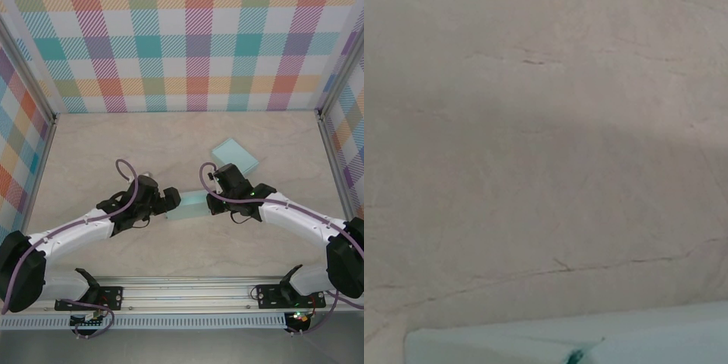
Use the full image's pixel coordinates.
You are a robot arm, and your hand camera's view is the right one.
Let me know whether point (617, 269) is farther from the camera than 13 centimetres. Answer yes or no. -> yes
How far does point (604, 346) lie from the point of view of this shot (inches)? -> 3.4
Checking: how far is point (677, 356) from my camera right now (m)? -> 0.092
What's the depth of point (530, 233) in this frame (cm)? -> 20.2
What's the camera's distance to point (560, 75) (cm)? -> 22.0
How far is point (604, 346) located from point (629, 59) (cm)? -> 17.3
